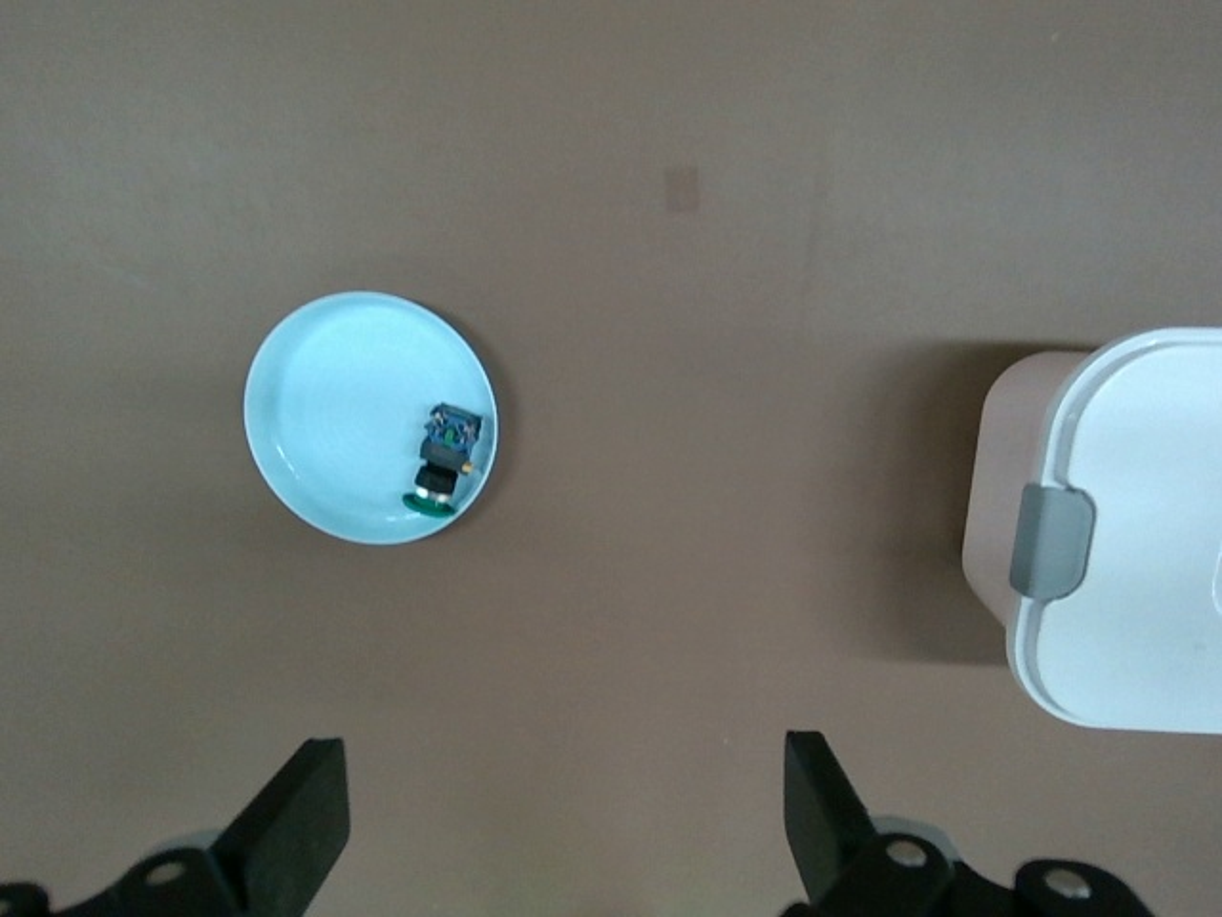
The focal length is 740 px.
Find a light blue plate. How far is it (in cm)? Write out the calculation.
Position in the image: (346, 381)
Opposite edges: (245, 418), (495, 418)
Size in the image = 495 - 245 = 250 px
Physical size ~ 18.3 cm
Distance from the camera = focal length * physical size / size in the image = 740 * 18.3 / 250 = 54.2 cm
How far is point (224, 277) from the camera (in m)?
0.534
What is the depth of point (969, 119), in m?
0.504
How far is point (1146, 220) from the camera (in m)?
0.517
